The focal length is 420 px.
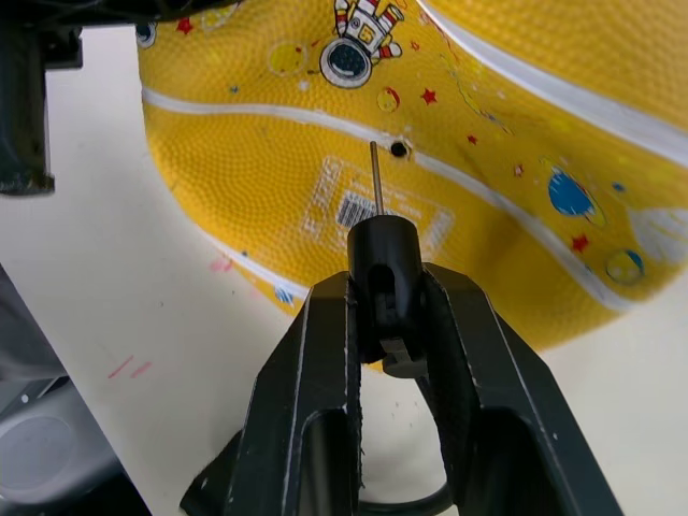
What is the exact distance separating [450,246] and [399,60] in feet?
0.195

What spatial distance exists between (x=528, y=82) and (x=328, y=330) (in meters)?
0.063

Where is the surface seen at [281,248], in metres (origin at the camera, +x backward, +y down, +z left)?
(-0.151, -0.002, 0.022)

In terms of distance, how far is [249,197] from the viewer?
15.1 centimetres

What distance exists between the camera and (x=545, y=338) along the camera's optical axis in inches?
4.52

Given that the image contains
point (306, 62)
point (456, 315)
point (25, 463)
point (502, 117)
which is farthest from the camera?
point (25, 463)

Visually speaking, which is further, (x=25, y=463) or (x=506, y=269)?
(x=25, y=463)

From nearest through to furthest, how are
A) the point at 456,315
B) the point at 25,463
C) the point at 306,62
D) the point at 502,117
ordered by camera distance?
the point at 456,315 < the point at 502,117 < the point at 306,62 < the point at 25,463

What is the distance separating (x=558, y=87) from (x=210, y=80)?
9.9 centimetres

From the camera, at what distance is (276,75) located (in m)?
0.132

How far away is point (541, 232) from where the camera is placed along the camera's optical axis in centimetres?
11.5

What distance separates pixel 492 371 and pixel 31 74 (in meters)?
0.127

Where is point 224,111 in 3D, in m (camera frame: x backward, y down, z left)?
(-0.139, -0.048, 0.039)

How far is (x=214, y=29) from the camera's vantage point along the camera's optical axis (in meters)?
0.120

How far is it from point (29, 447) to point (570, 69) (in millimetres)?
454

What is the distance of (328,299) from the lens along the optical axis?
8.1cm

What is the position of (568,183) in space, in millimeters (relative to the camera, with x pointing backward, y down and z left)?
(-103, -18, -55)

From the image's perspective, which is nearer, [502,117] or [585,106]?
[585,106]

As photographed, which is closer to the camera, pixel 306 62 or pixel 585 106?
pixel 585 106

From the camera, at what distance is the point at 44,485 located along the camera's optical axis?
34.3cm

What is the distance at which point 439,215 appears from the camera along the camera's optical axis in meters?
0.138

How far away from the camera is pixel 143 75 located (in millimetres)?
130

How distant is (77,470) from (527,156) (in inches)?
16.59
